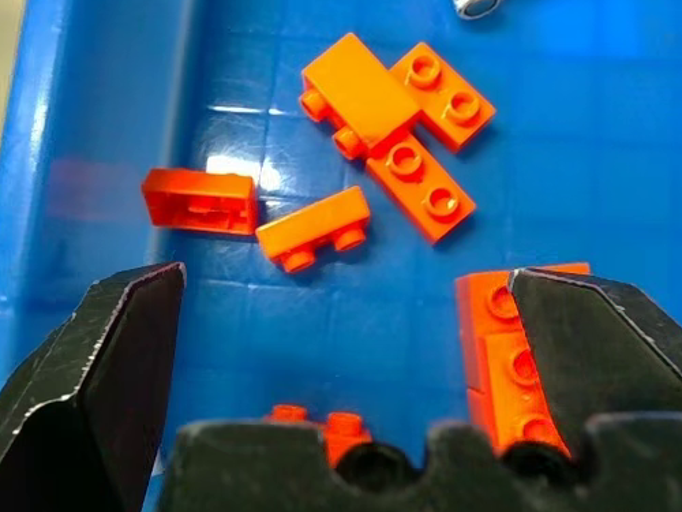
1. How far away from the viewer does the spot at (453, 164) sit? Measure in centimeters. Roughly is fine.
17 centimeters
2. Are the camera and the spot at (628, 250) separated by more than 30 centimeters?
No
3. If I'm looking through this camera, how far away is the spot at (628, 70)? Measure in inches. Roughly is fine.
7 inches
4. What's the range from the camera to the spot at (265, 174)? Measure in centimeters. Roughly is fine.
16 centimeters
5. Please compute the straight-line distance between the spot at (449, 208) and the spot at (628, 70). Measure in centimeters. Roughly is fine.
8 centimeters
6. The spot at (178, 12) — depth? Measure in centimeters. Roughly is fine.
16 centimeters
